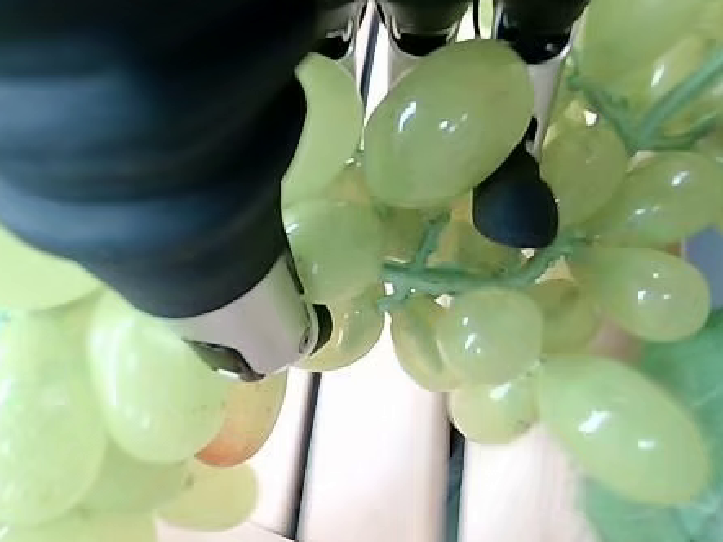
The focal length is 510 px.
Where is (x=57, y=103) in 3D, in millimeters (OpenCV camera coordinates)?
(-27, -15, 46)

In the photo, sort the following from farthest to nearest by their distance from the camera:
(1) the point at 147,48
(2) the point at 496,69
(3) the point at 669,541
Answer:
(3) the point at 669,541 > (2) the point at 496,69 > (1) the point at 147,48

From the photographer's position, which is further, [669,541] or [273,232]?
[669,541]

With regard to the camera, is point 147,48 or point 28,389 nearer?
point 147,48

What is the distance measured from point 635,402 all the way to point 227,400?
0.098 meters

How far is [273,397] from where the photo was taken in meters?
0.132

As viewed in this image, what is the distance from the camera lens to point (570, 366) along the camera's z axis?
0.135 metres

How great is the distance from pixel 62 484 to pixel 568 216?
13.5cm

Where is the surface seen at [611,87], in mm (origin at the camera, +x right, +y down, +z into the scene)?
(63, -46, 135)

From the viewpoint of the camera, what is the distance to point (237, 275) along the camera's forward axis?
0.240 ft

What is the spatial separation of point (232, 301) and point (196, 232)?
0.020m

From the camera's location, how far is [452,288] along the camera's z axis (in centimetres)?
12.7

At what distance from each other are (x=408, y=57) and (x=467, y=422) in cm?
10.2

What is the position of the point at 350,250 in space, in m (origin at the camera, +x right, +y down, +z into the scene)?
(-0.002, -0.004, 0.110)

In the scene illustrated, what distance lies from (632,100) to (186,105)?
12.6 cm

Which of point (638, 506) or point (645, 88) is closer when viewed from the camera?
point (645, 88)

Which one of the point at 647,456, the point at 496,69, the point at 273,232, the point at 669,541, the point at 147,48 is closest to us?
the point at 147,48

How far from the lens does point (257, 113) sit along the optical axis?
0.058m

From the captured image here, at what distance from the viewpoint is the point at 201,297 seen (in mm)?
74

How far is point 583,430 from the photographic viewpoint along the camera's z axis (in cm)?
12.7

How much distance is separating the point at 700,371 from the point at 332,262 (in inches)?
4.80

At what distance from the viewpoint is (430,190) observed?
103 millimetres

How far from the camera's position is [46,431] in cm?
10.7
